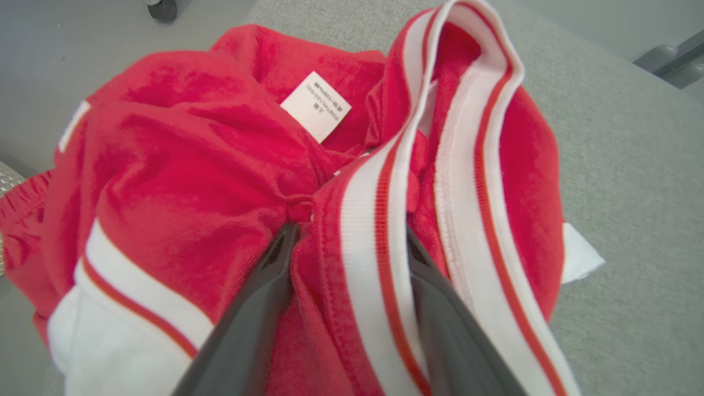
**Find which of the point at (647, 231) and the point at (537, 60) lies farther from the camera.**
point at (537, 60)

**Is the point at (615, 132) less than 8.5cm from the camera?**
no

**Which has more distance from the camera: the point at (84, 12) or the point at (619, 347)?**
point at (84, 12)

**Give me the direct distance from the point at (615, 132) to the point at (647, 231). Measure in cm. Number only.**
8.0

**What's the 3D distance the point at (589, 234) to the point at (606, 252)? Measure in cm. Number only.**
1.5

